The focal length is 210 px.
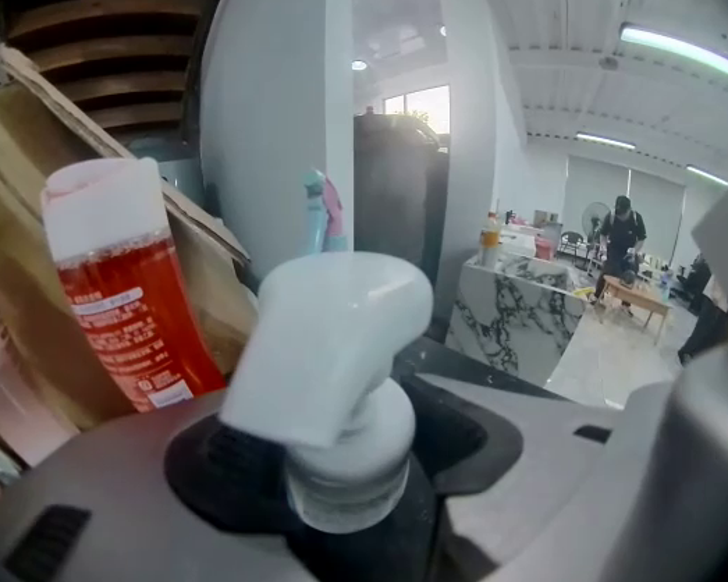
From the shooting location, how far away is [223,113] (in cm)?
80.6

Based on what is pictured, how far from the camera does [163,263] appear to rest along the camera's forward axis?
71 millimetres

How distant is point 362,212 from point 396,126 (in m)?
0.35

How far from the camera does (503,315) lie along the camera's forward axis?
2.357ft

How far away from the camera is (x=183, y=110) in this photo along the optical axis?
920 mm

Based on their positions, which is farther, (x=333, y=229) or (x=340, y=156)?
(x=340, y=156)

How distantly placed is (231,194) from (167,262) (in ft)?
4.10

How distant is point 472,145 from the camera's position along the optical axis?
887 millimetres

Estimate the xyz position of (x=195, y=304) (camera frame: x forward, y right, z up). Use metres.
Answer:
(0.166, -0.161, -0.015)

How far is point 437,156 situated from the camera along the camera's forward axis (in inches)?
40.01

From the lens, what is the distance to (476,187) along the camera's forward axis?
96.4cm

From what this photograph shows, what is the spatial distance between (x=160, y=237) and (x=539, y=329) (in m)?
0.93

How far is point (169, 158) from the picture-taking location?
2.041ft

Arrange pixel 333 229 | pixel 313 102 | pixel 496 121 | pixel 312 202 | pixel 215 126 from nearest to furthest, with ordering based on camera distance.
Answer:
1. pixel 312 202
2. pixel 333 229
3. pixel 313 102
4. pixel 496 121
5. pixel 215 126

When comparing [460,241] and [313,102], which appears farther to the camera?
[460,241]

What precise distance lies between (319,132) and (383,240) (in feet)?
1.53

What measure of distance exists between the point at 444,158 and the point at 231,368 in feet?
4.36

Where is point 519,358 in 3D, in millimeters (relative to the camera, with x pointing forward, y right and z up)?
(708, 604, -266)

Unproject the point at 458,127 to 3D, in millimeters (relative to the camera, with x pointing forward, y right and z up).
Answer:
(889, 521, 855)

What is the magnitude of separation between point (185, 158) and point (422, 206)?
1223mm

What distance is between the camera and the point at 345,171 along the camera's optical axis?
0.50 meters

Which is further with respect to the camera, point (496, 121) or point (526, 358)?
point (496, 121)

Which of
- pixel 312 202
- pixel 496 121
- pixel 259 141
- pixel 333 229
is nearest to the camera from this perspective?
pixel 312 202
